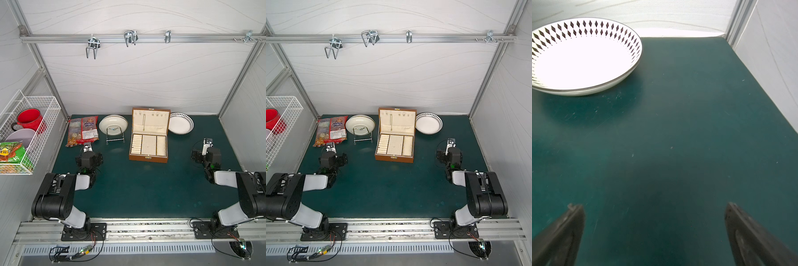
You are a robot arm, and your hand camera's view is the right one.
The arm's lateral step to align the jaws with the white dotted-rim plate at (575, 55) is 161 mm left.
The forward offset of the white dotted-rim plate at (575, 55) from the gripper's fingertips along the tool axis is 278 mm.
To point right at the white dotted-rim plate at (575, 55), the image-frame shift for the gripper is up.
